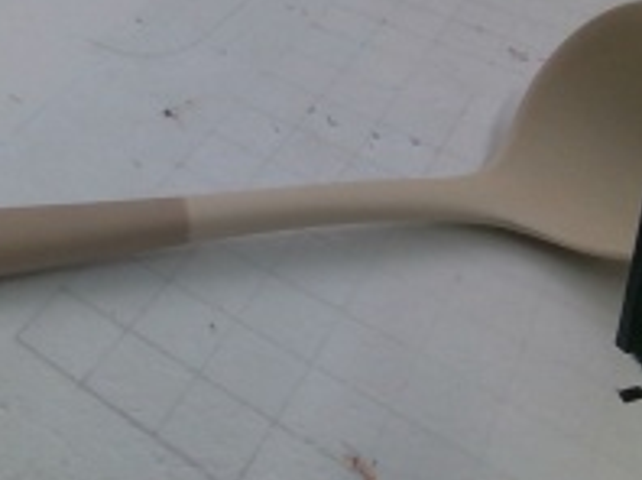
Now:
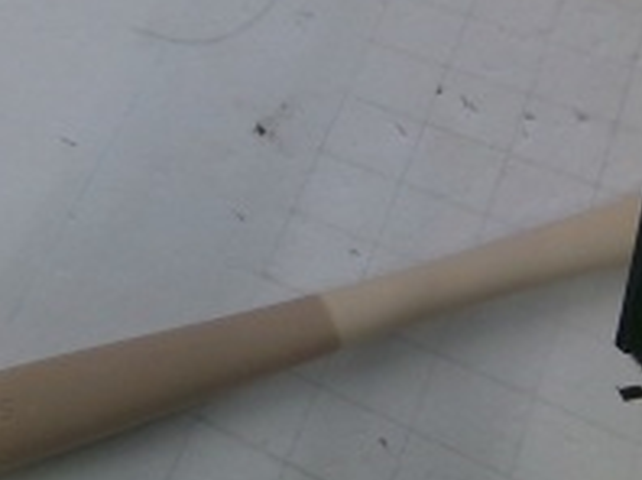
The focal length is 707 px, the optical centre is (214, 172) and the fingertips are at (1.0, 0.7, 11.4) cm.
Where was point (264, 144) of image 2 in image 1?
[168, 122]
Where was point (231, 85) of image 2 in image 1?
[153, 84]
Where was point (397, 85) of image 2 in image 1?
[280, 102]
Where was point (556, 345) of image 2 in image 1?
[366, 277]
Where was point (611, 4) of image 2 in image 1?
[449, 80]
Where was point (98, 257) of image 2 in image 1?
[15, 172]
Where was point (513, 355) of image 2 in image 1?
[331, 280]
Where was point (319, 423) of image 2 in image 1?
[163, 305]
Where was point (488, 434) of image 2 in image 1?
[299, 332]
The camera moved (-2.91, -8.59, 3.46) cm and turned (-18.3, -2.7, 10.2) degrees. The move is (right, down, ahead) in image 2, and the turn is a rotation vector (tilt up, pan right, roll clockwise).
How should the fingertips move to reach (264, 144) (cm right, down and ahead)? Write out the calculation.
Same point in image 1: (168, 122)
Lens distortion: small
With the camera's turn undone = (168, 122) rotated by (18.3, 2.7, -10.2) degrees = (169, -110)
Parallax in y = -110 − 144 = -254 px
Pixels from centre = -110 − 172 = -282 px
Depth = (focal length × move down − pixels from centre × move ahead) / parallax = (707 × (-8.59) − (-282) × 3.46) / (-254) = (-6073.13 − (-975.72)) / (-254) = -5097.41 / (-254) = 20.1 cm
Right of the camera = (x − centre x) × depth / focal length = (264 − 214) × 20.1 / 707 = 1.4 cm
Down from the camera = (y − centre y) × depth / focal length = (144 − 172) × 20.1 / 707 = -0.8 cm
Offset = (right, down, depth) − fingertips = (1.4, -0.8, 20.1) − (1.0, 0.7, 11.4) = (0.4, -1.5, 8.7) cm
Between the fingers? no
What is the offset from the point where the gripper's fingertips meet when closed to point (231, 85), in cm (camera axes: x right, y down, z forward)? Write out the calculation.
Same point in image 1: (153, 84)
Lens distortion: small
With the camera's turn undone = (153, 84) rotated by (18.3, 2.7, -10.2) degrees = (145, -151)
Parallax in y = -151 − 85 = -236 px
Pixels from centre = -151 − 172 = -323 px
Depth = (focal length × move down − pixels from centre × move ahead) / parallax = (707 × (-8.59) − (-323) × 3.46) / (-236) = (-6073.13 − (-1117.58)) / (-236) = -4955.55 / (-236) = 21.0 cm
Right of the camera = (x − centre x) × depth / focal length = (231 − 214) × 21.0 / 707 = 0.5 cm
Down from the camera = (y − centre y) × depth / focal length = (85 − 172) × 21.0 / 707 = -2.6 cm
Offset = (right, down, depth) − fingertips = (0.5, -2.6, 21.0) − (1.0, 0.7, 11.4) = (-0.5, -3.3, 9.6) cm
Between the fingers? no
